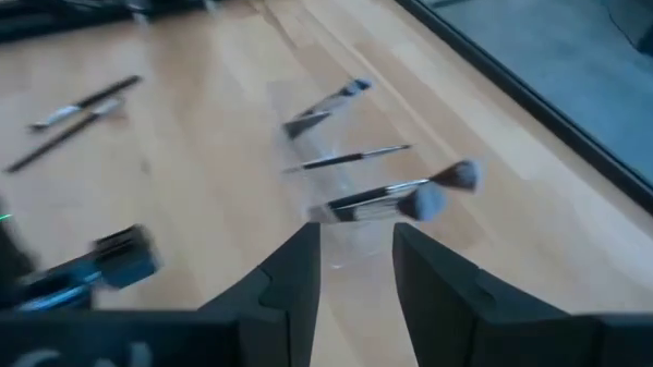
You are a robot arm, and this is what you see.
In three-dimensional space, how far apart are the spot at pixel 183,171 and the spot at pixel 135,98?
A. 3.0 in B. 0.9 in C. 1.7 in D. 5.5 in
D. 5.5 in
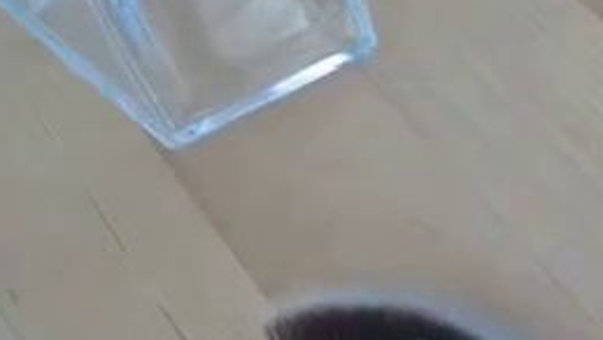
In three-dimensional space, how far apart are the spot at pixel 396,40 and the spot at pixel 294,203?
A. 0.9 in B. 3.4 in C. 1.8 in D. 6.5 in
C. 1.8 in
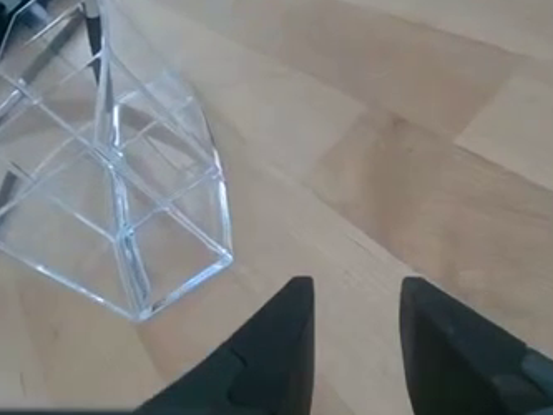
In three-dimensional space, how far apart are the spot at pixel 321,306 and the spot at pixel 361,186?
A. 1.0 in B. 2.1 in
B. 2.1 in
